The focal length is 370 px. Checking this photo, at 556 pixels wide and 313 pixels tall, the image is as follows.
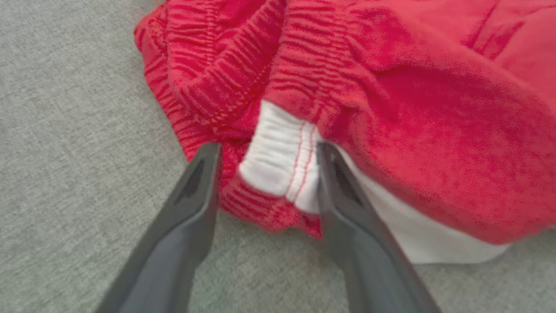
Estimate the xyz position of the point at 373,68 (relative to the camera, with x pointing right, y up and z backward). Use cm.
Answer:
(2.6, 2.4, -9.8)

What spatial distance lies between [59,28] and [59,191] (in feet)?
0.291

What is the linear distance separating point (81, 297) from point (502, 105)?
4.81 inches

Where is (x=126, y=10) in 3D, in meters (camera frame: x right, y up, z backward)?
(-0.074, 0.072, -0.169)

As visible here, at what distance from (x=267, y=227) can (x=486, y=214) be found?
2.26 inches

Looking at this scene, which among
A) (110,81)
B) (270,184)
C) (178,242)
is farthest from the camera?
(110,81)

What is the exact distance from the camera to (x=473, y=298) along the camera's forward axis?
0.381ft

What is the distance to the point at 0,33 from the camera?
154mm

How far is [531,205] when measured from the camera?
0.324 ft

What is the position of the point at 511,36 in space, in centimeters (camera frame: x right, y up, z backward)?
(8.1, 4.2, -12.7)

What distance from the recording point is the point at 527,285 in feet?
0.399

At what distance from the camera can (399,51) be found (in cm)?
9.6

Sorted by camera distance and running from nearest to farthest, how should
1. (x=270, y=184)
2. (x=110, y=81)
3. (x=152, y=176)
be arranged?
1. (x=270, y=184)
2. (x=152, y=176)
3. (x=110, y=81)

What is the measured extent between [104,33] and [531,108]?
16.4 centimetres

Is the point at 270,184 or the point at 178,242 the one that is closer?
the point at 178,242

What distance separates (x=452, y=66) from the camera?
93 millimetres

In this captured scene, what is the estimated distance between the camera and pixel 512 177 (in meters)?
0.098

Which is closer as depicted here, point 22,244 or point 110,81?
point 22,244

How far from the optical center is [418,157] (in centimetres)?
9.9

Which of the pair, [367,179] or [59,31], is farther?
[59,31]

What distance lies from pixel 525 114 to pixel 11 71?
18.0 cm

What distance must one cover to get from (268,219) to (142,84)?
8.1 centimetres

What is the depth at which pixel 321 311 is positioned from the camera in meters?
0.106
